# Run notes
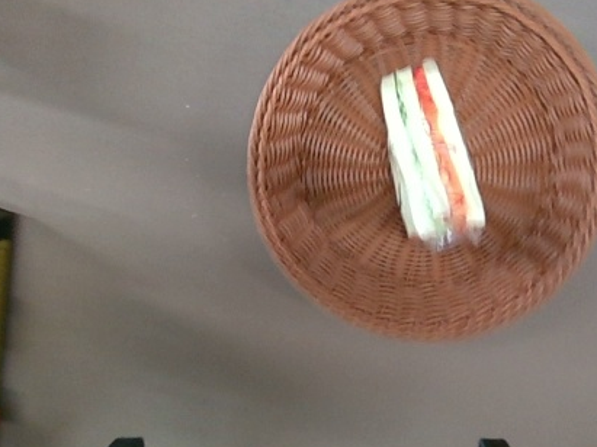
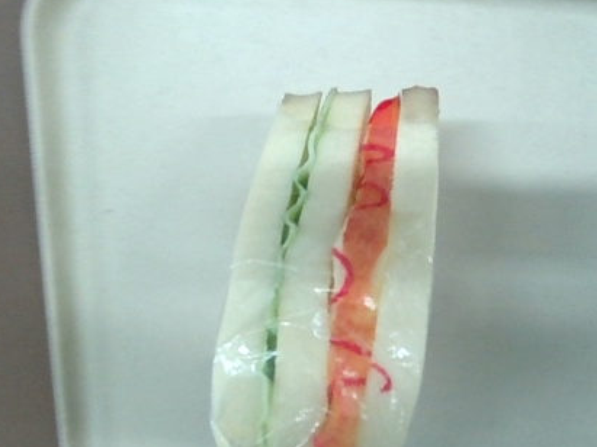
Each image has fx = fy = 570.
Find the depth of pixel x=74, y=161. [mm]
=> 241 mm.
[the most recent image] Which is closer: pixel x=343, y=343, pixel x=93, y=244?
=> Pixel x=343, y=343.
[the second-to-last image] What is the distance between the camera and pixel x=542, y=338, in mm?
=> 522 mm.
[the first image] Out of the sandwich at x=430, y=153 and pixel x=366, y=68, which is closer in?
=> The sandwich at x=430, y=153.
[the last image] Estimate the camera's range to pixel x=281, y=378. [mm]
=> 113 mm.
